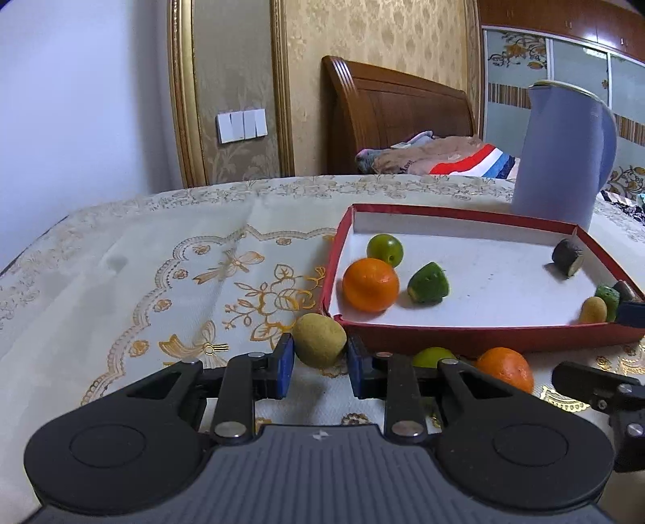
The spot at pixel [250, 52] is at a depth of 73.9 cm.
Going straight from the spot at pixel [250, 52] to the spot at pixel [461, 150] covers 112.7 cm.
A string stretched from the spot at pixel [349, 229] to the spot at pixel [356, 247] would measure 2.1 cm.
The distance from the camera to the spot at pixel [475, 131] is 220.4 cm.
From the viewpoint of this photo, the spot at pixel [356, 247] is 31.5 cm away.
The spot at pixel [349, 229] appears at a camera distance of 32.0 cm.
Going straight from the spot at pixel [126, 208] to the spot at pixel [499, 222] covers 62.0 cm.
